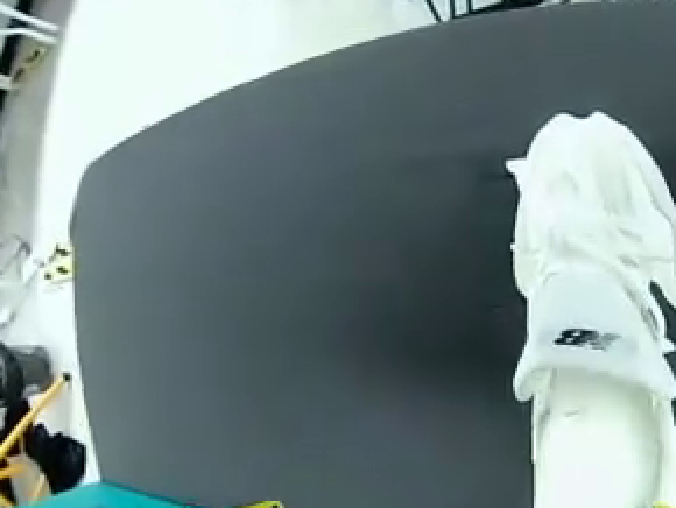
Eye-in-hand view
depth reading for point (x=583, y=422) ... 0.21 m
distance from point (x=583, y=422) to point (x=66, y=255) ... 2.19 m
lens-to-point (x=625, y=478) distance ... 0.20 m
